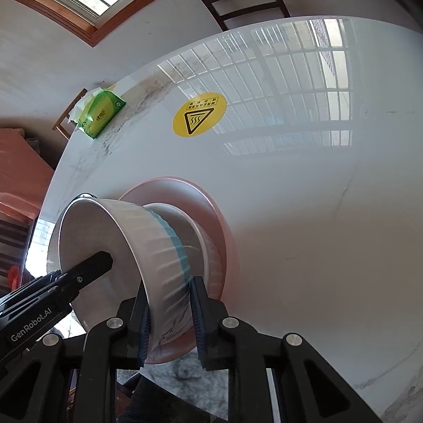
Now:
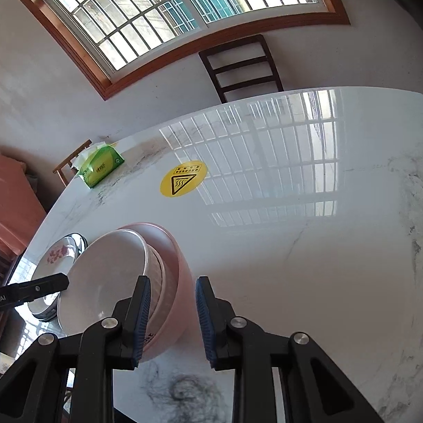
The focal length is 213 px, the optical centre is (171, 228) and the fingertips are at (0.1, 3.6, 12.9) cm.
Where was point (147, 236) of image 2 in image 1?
[170, 194]
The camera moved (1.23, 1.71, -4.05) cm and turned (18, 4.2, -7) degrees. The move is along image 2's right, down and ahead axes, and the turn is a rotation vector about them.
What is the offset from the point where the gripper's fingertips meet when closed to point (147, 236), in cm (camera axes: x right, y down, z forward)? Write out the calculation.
In image 1: (170, 194)
Lens distortion: small
Without the rotation = (170, 194) rotated by (-18, -4.2, 7) degrees = (154, 260)
Parallax in y = 260 - 236 = 24 px
Pixels from centre = 260 - 228 = 32 px
Depth = (focal length * move down - pixels from centre * move ahead) / parallax = (213 * 1.71 - 32 * (-4.05)) / 24 = (364.23 - (-129.6)) / 24 = 493.83 / 24 = 20.6 cm
Right of the camera = (x - centre x) * depth / focal length = (147 - 171) * 20.6 / 213 = -2.3 cm
Down from the camera = (y - centre y) * depth / focal length = (236 - 228) * 20.6 / 213 = 0.8 cm
From the fingertips = (right, down, depth) - fingertips = (-2.3, 0.8, 20.6) - (0.1, 3.6, 12.9) = (-2.4, -2.8, 7.7) cm
Would the fingertips close on that exact spot? no
